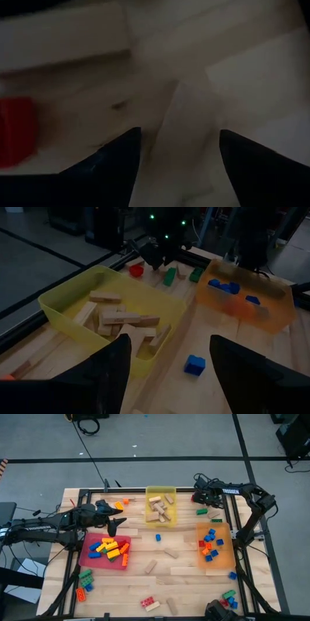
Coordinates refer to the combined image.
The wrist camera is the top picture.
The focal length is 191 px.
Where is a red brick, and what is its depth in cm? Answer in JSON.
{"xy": [2, 132], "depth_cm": 8.6}
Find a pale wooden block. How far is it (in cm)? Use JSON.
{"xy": [189, 121], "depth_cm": 11.5}
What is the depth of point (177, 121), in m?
0.11
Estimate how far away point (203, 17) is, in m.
0.11
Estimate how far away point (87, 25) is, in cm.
9.6
